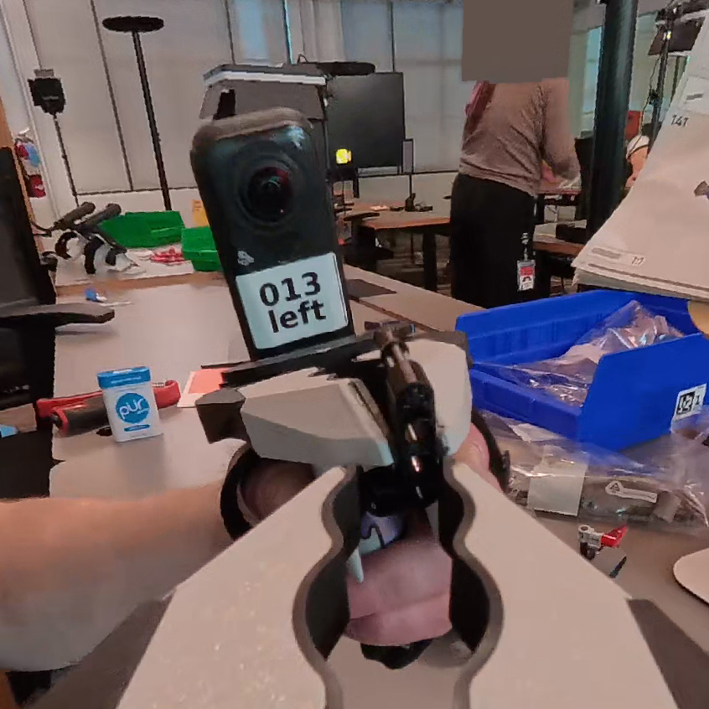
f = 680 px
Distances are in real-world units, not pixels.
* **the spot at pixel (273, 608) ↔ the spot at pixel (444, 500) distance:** 45 millimeters
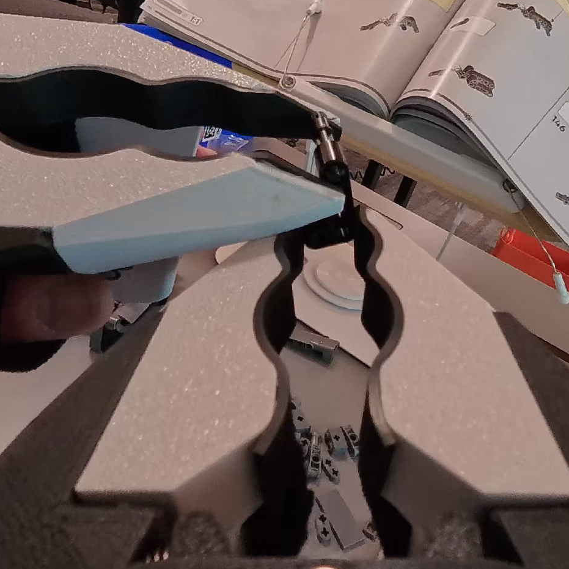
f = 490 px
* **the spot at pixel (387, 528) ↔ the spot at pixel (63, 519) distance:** 274 millimeters
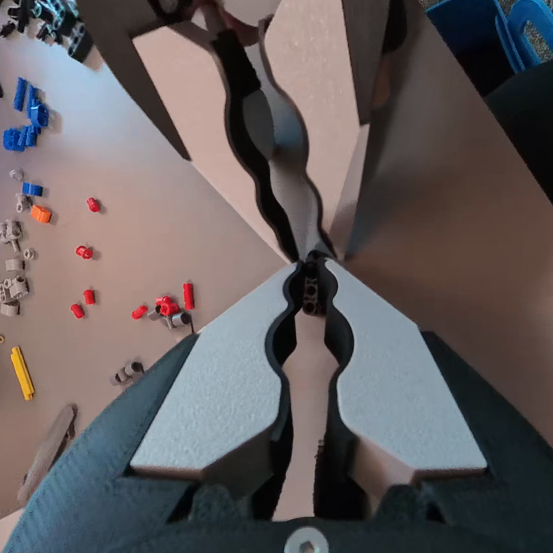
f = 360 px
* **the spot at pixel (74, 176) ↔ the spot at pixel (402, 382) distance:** 281 millimeters
